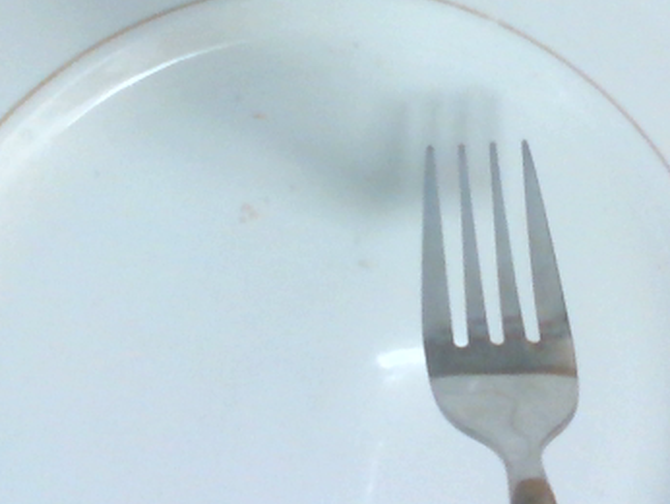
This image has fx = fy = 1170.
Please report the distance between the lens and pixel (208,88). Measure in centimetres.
23.1
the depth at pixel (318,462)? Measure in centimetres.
24.1
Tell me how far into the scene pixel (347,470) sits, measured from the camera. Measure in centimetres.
24.2
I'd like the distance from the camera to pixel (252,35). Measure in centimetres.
23.0
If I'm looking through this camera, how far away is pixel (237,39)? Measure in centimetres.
23.0
